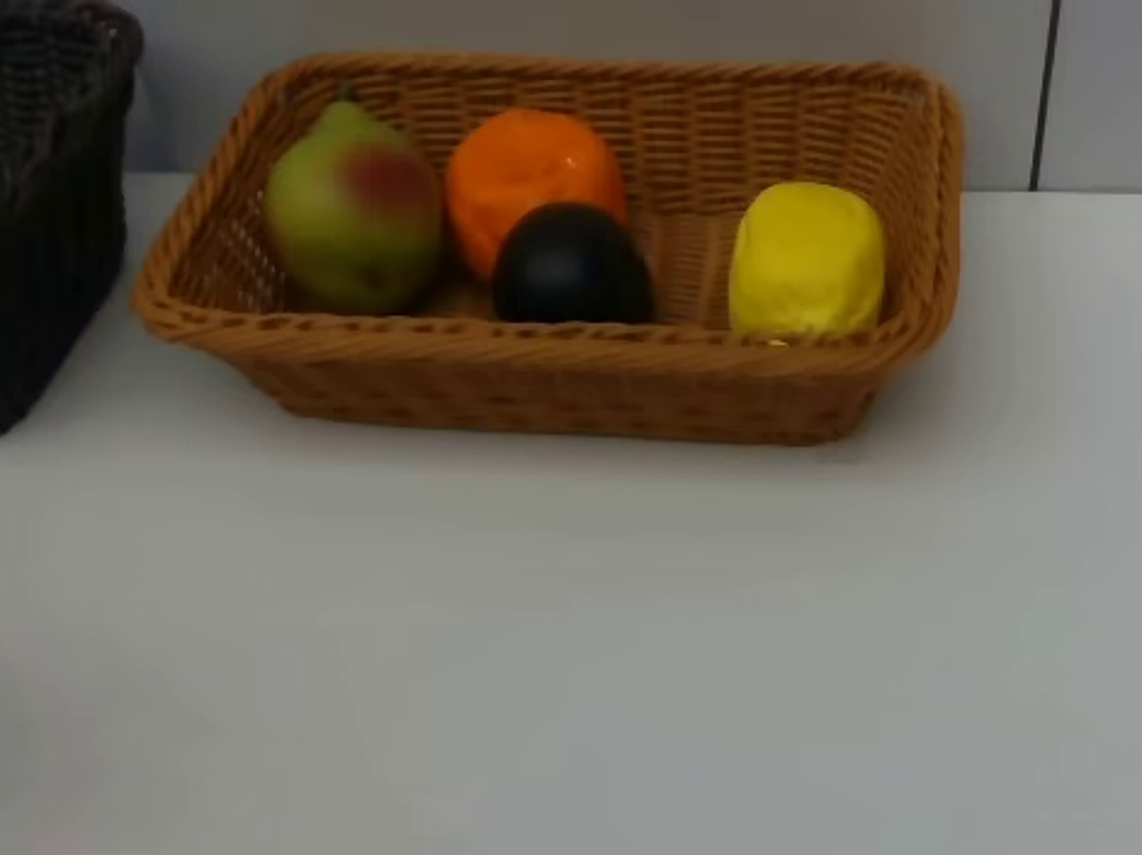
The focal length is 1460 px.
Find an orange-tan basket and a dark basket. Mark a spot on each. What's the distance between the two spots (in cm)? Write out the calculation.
Orange-tan basket: pixel (555, 392), depth ≈ 52.4 cm
Dark basket: pixel (30, 219), depth ≈ 54.0 cm
Difference across the image ≈ 20.3 cm
Depth difference = 54.0 - 52.4 = 1.6 cm
Straight-line distance = √(difference across the image² + depth difference²) = √(20.3² + 1.6²) = 20.4 cm
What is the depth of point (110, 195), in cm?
61.3
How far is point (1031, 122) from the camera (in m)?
0.636
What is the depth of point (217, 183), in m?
0.568
